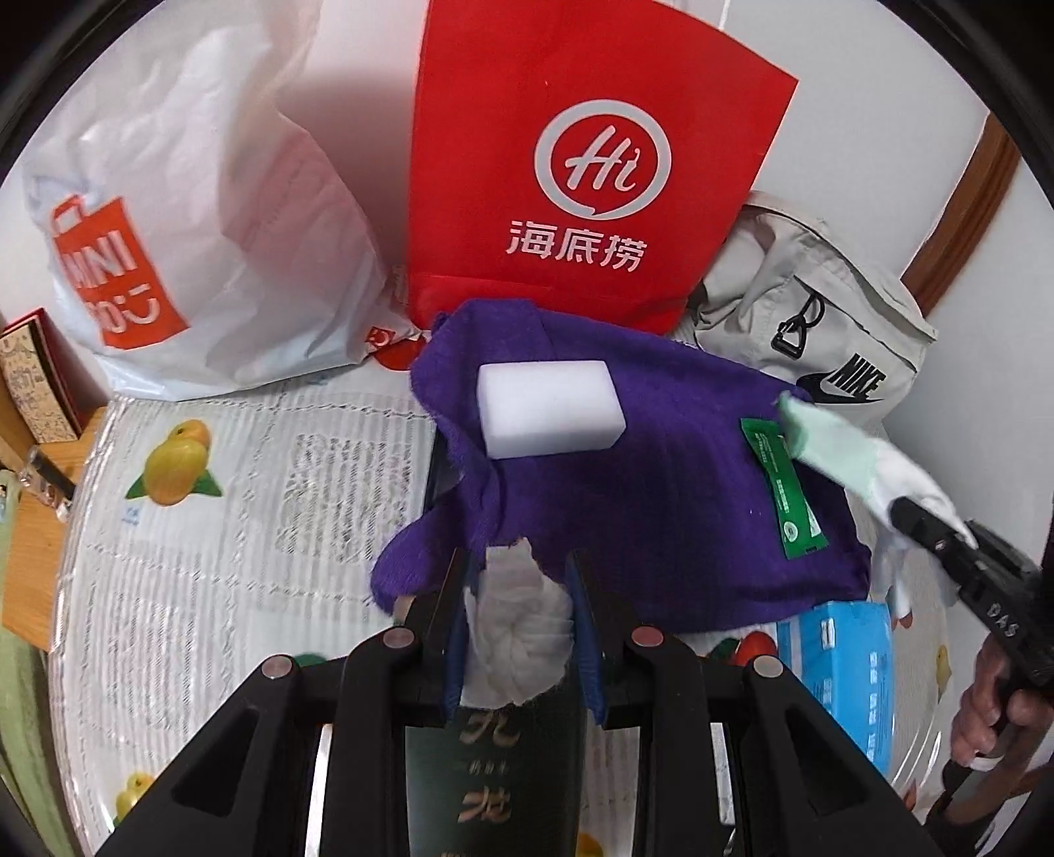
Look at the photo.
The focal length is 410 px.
Q: With zero at the image's left edge, would a horizontal ruler reading at the white sponge block at pixel column 551, row 409 exceed one at the green packet at pixel column 784, row 488?
A: No.
Q: A robot reported the green packet at pixel column 784, row 488 as the more distant object compared with the mint-green cuff. Was that report accurate?
A: Yes.
Q: When the mint-green cuff is dragged toward the photo's centre, which side of it leads, right or left?
A: Left.
Q: If the mint-green cuff were knocked directly away from the white sponge block at pixel column 551, row 409, would it slide toward the right or left edge of the picture?
A: Right.
Q: Which way should a virtual pan shift the view, right or left, so that the pale Nike bag at pixel column 811, row 330 drifts toward the centre?
A: Right.
